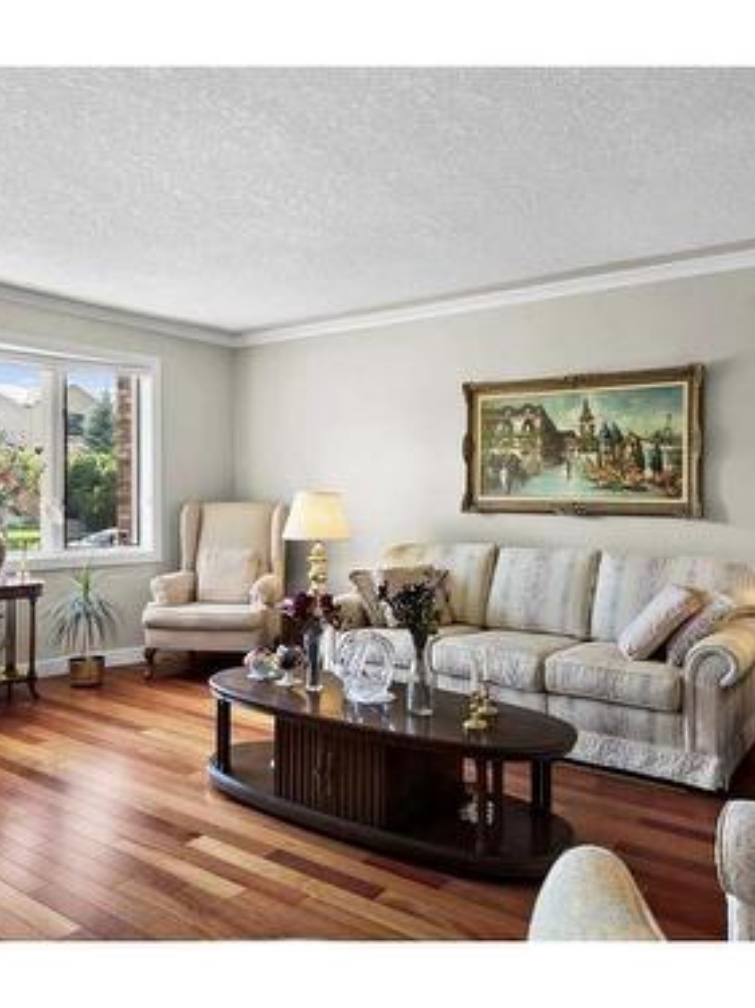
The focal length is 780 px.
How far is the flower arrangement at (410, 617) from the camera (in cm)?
289.6
